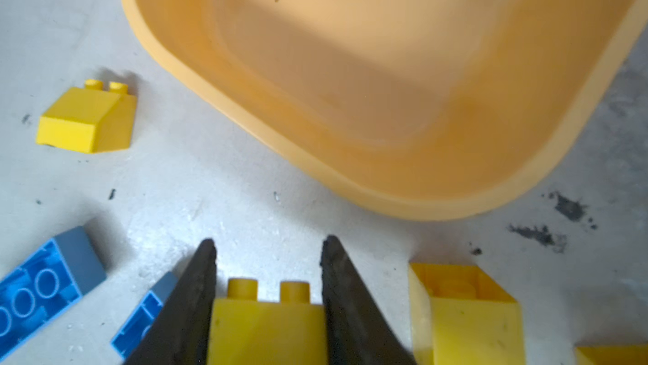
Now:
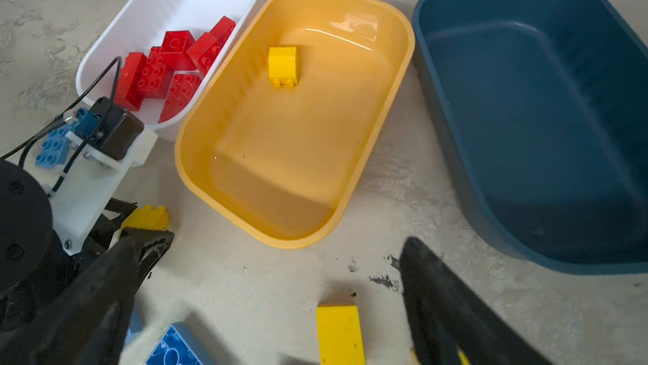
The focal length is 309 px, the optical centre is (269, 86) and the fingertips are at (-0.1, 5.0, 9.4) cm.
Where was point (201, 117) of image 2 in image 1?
out of view
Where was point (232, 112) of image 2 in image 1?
out of view
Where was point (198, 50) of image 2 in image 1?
out of view
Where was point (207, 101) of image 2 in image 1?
out of view
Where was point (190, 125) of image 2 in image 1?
out of view
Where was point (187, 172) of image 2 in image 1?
[151, 24]
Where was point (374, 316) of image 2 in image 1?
[513, 289]
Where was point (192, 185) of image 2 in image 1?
[163, 53]
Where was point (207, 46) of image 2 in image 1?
out of view
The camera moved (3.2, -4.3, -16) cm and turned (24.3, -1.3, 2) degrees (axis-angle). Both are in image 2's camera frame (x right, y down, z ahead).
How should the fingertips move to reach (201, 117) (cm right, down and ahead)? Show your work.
Same point in image 1: out of view, so can't triangulate
Depth by eye ≈ 30.6 cm
Right of the camera ≈ -6.7 cm
Down from the camera ≈ 2.8 cm
From the fingertips = (right, down, depth) − fingertips = (-6.7, 2.8, 30.6) − (-0.1, 5.0, 9.4) = (-6.6, -2.2, 21.2) cm
Is that point where the fingertips would close? no
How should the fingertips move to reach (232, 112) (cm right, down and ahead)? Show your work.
Same point in image 1: out of view, so can't triangulate
Depth by eye ≈ 34.7 cm
Right of the camera ≈ -4.1 cm
Down from the camera ≈ 2.7 cm
From the fingertips = (right, down, depth) − fingertips = (-4.1, 2.7, 34.7) − (-0.1, 5.0, 9.4) = (-4.0, -2.3, 25.3) cm
Is that point where the fingertips would close? no
